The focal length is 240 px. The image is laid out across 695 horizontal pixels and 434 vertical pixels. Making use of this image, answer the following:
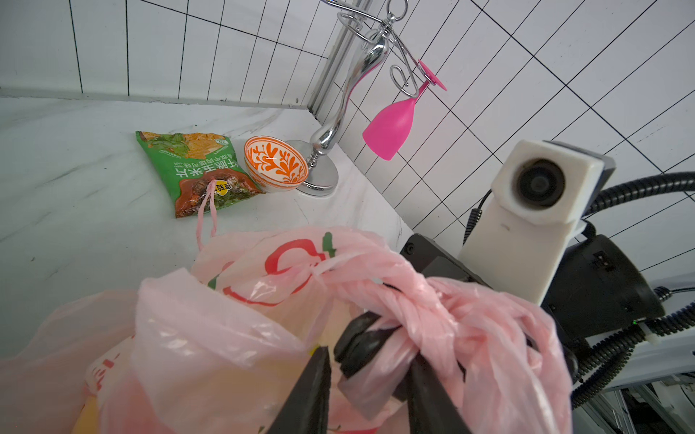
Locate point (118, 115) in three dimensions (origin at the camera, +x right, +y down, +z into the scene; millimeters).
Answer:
(-368, -147, 372)

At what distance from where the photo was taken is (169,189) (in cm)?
33.9

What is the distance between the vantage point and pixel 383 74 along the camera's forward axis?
66.3cm

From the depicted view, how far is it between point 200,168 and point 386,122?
1.107ft

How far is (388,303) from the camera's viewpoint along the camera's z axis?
0.284ft

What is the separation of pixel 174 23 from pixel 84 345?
1.502ft

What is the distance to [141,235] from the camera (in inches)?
11.74

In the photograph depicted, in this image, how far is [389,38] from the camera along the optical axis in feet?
1.320

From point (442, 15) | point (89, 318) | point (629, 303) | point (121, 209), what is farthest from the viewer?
point (442, 15)

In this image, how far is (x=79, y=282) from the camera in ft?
0.801

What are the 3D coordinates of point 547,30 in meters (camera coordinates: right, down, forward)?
(0.361, -0.340, 0.471)

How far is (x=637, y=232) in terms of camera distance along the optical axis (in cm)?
47.9

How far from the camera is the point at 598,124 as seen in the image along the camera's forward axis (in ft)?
1.532

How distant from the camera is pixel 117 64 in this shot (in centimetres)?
39.6

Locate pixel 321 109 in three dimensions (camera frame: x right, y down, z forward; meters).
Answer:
(-0.122, -0.329, 0.786)

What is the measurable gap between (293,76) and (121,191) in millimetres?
492

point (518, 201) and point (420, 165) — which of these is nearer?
point (518, 201)

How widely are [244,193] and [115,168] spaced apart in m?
0.158

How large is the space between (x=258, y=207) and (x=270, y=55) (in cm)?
37.0

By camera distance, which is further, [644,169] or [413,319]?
[644,169]

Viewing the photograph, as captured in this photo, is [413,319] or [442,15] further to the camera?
[442,15]

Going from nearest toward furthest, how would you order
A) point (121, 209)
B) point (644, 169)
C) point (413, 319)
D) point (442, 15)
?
point (413, 319) → point (121, 209) → point (644, 169) → point (442, 15)

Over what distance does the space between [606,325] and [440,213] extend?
0.531 metres
